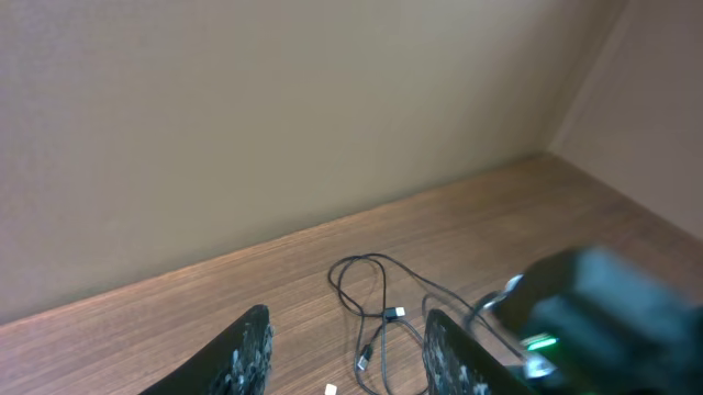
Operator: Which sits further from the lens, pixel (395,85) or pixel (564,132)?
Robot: pixel (564,132)
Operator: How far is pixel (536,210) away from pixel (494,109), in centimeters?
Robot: roughly 23.1 cm
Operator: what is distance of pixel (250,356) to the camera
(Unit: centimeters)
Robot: roughly 7.7 cm
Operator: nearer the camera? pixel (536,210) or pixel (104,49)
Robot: pixel (104,49)
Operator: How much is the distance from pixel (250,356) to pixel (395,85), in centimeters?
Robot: roughly 53.9 cm
